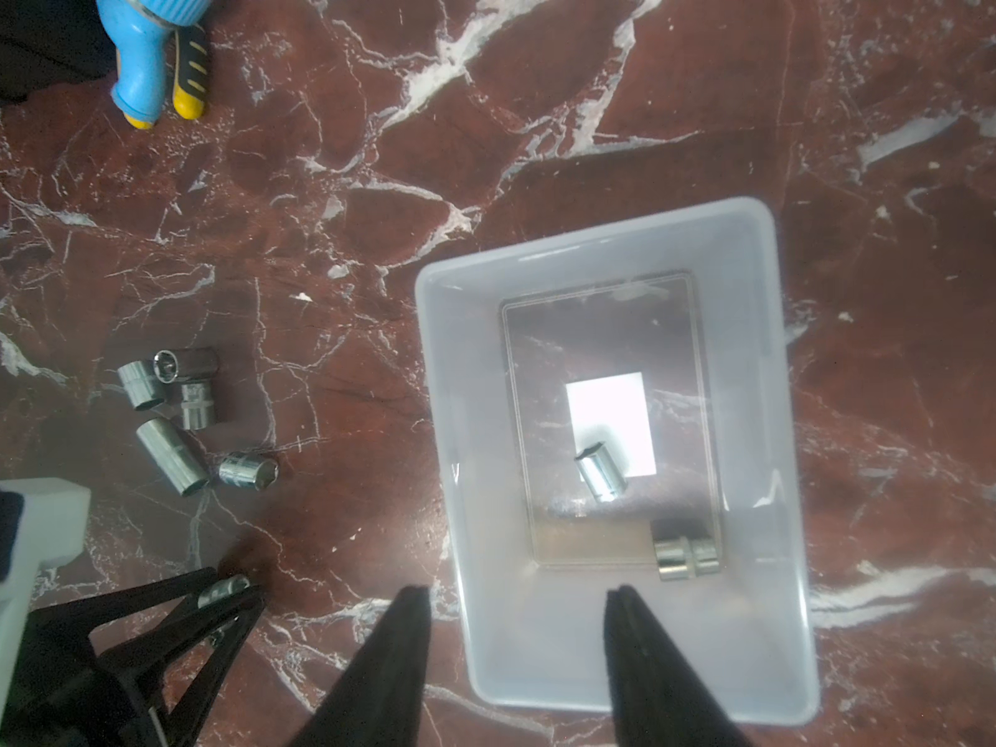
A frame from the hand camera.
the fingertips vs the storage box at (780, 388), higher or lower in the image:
Lower
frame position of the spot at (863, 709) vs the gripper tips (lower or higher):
Lower
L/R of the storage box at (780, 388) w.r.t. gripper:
Right
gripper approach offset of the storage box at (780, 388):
4.3 centimetres
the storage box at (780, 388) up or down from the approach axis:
Up
